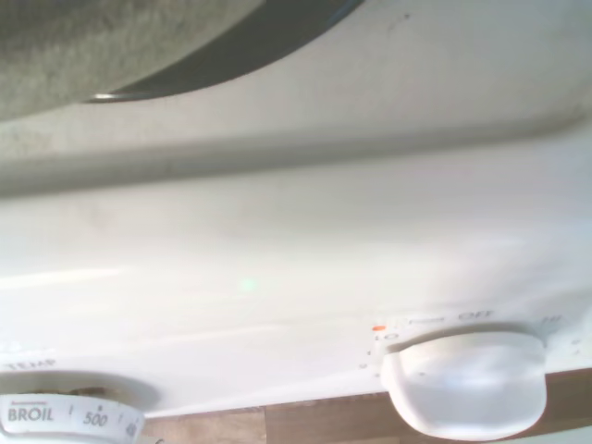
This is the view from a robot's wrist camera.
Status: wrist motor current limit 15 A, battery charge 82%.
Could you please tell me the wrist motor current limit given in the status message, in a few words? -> 15 A
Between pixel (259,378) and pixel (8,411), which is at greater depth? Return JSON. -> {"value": "pixel (259,378)"}
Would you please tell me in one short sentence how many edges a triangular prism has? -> A triangular prism has nine edges.
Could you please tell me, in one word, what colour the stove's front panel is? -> White
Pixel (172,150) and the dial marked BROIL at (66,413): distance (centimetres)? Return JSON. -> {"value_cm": 7.9}
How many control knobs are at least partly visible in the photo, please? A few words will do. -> Two control knobs
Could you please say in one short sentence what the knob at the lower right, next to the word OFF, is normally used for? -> It is normally used to adjust the heat of a stove burner.
